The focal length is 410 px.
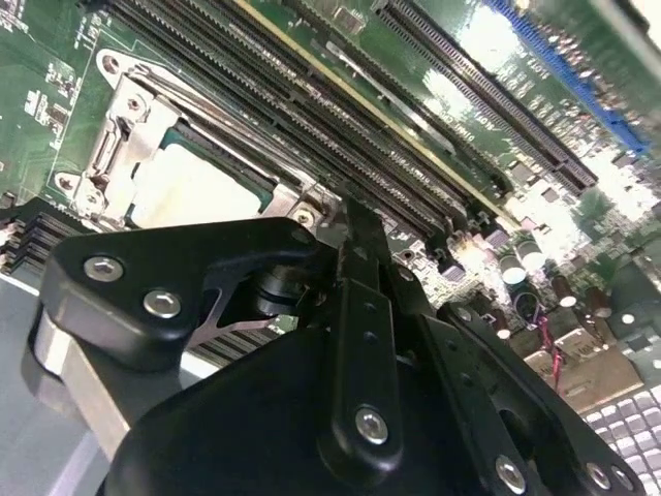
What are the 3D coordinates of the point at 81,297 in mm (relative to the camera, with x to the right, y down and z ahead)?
(-40, 8, 65)

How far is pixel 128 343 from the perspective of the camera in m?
0.066

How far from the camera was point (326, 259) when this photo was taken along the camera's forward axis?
11.9 cm

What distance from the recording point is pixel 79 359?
68 millimetres

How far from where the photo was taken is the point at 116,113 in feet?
0.461

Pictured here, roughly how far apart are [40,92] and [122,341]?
0.412ft

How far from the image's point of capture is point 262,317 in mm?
109

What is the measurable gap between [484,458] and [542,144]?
0.329ft

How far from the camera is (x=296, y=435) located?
63mm

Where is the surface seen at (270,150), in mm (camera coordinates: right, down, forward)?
(-21, -34, 147)

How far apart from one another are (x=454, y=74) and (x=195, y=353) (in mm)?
185

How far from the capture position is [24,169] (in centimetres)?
16.4

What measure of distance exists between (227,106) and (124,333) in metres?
0.095

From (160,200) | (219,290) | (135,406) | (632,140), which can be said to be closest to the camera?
(135,406)

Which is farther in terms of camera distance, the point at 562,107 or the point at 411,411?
the point at 562,107

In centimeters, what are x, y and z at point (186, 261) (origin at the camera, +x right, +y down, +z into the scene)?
(-2.9, 0.3, 8.3)

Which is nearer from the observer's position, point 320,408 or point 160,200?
point 320,408

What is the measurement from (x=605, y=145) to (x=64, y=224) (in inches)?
8.36

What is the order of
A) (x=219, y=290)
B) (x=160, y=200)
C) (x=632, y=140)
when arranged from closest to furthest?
(x=219, y=290) < (x=632, y=140) < (x=160, y=200)

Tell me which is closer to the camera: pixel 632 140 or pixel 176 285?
pixel 176 285

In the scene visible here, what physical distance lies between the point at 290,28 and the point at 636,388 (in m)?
0.175

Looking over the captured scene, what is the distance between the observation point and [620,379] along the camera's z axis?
156 mm

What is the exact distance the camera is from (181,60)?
0.131 meters
